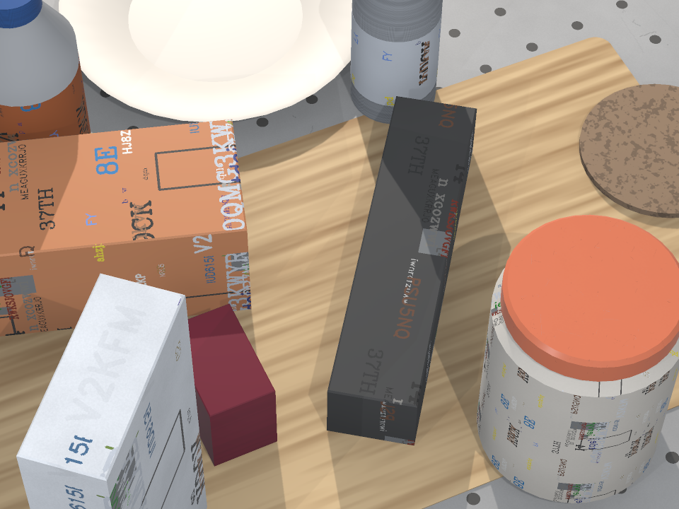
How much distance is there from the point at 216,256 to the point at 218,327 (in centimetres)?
4.0

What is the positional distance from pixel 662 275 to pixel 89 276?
27.5cm

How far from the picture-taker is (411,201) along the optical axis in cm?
94.1

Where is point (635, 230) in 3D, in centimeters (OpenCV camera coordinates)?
(13.0, -1.0, 82.7)

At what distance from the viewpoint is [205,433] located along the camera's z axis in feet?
2.899

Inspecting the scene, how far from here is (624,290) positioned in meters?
0.809

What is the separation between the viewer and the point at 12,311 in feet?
3.016

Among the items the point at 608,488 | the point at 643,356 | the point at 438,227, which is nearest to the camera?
the point at 643,356

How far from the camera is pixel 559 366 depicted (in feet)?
2.608

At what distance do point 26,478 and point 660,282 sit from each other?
0.285 metres

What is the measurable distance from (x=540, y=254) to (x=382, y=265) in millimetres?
119

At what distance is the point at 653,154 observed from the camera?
1.002 metres

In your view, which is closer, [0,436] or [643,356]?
[643,356]

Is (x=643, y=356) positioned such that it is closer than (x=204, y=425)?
Yes

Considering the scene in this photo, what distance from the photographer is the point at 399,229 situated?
3.054ft

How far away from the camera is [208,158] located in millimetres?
916

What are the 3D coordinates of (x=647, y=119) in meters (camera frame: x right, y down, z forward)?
(0.166, -0.073, 1.016)
